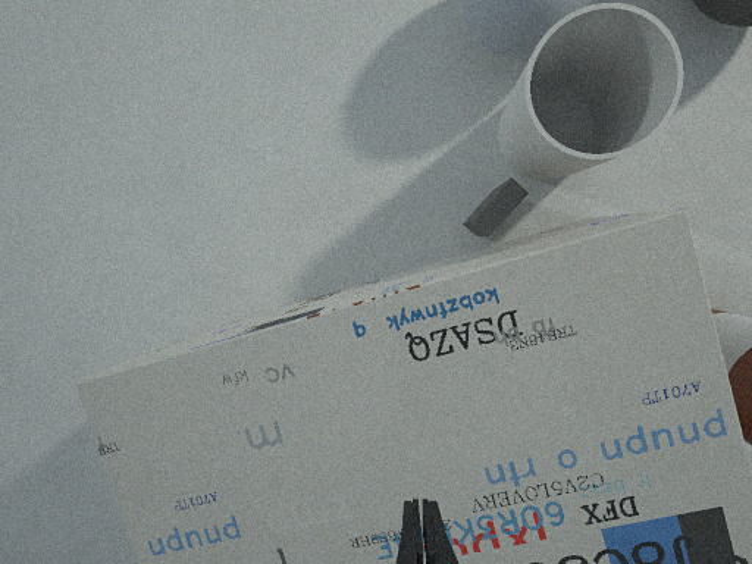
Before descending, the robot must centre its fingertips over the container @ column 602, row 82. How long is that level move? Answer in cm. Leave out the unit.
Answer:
13.9
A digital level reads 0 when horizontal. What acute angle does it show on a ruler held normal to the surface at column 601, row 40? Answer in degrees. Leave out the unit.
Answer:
0
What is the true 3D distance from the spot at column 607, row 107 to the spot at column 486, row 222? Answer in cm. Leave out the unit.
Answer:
8.2
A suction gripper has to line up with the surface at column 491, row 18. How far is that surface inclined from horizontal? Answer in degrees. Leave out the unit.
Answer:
63
